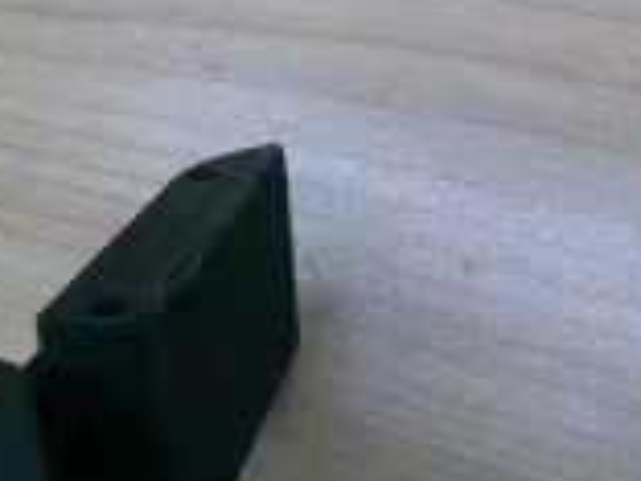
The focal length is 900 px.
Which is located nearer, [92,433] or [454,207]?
[92,433]

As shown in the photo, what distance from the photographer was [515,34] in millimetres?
120

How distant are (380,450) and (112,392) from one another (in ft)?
0.13

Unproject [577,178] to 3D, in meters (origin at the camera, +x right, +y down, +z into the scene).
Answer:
(0.032, -0.008, 0.109)

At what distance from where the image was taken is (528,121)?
114mm

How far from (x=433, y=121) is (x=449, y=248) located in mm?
18

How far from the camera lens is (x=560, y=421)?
0.320 feet

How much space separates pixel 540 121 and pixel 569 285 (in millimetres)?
23

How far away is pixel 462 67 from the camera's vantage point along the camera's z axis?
0.392 feet

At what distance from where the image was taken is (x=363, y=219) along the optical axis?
113mm

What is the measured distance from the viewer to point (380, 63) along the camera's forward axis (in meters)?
0.12

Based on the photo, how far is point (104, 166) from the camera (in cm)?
12.3

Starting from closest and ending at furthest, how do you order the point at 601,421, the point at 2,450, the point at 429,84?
the point at 2,450, the point at 601,421, the point at 429,84

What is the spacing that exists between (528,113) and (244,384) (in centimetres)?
5.5

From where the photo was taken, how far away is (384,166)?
0.12 meters

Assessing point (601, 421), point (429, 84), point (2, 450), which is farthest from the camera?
point (429, 84)

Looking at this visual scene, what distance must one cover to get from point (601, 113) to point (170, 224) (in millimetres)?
62

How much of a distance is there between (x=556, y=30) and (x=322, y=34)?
0.107ft

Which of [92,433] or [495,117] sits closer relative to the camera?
[92,433]

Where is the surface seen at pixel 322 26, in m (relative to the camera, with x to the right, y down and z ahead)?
(0.001, -0.030, 0.127)

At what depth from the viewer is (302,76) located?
123mm

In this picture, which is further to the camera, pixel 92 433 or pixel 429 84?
pixel 429 84

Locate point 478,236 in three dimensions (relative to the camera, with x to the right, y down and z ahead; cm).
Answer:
(2.0, 0.0, 10.9)
